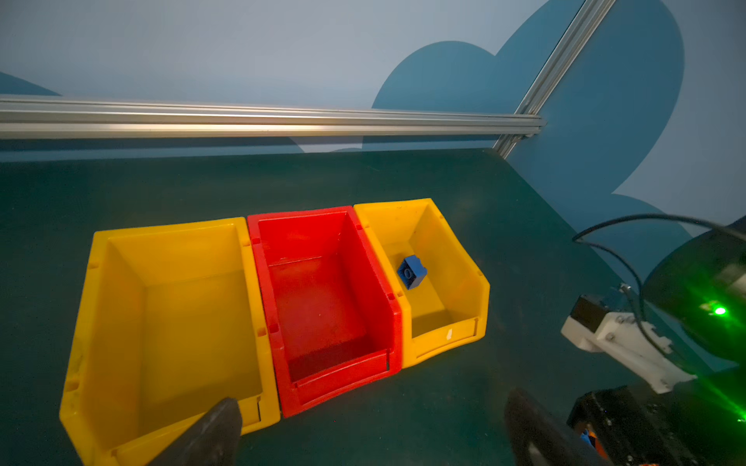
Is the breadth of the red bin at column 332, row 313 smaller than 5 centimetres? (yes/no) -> No
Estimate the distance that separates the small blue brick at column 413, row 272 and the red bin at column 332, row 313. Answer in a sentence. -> It's about 11.5 centimetres.
